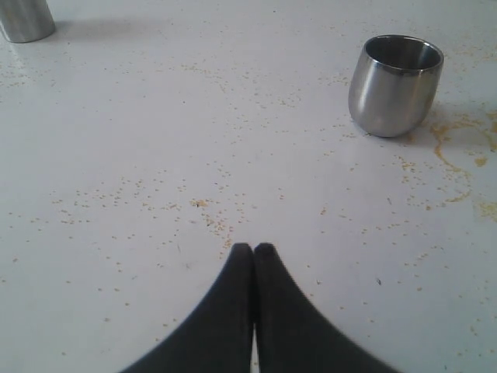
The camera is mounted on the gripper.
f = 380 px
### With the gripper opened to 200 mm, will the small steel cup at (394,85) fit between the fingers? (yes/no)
yes

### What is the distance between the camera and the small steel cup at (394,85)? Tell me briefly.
The small steel cup at (394,85) has a depth from the camera of 12.8 in.

